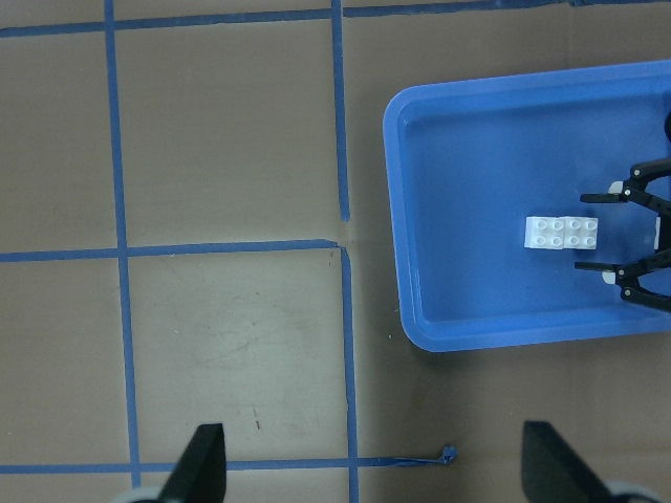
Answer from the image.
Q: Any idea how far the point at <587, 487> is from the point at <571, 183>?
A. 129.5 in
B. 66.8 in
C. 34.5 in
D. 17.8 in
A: D
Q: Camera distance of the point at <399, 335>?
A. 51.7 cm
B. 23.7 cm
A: A
